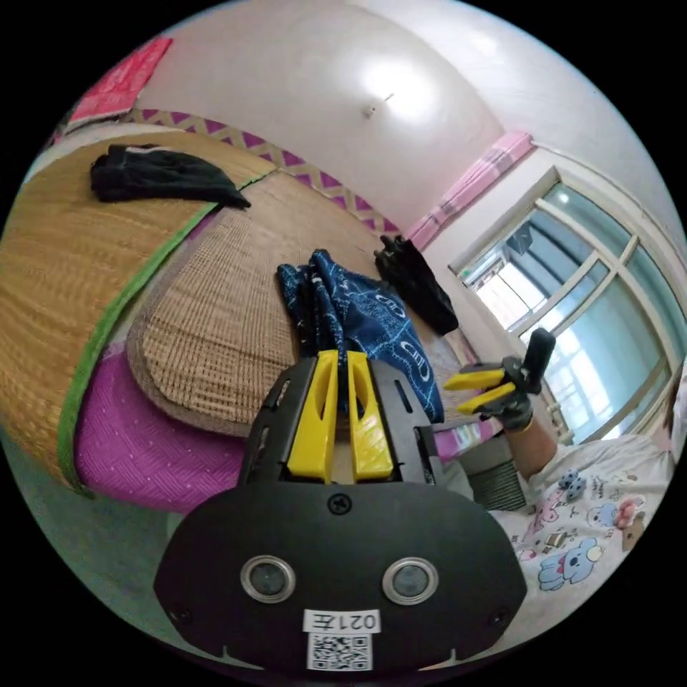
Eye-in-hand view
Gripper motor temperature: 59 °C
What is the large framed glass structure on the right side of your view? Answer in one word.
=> Window
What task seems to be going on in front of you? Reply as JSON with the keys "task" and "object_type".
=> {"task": "handling or folding items on a bed", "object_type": "clothing"}
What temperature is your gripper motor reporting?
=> Your gripper motor is reporting 59 °C.
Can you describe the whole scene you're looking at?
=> You are looking across a bed covered with woven mats, with several dark and blue pieces of fabric lying on it. A person in a white top with cartoon animals is on the right, with another yellow-fingered gripper near their hand. Behind the bed are pale walls with a decorative border, and there is a large framed window on the right.
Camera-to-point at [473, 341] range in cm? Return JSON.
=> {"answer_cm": 143.5}
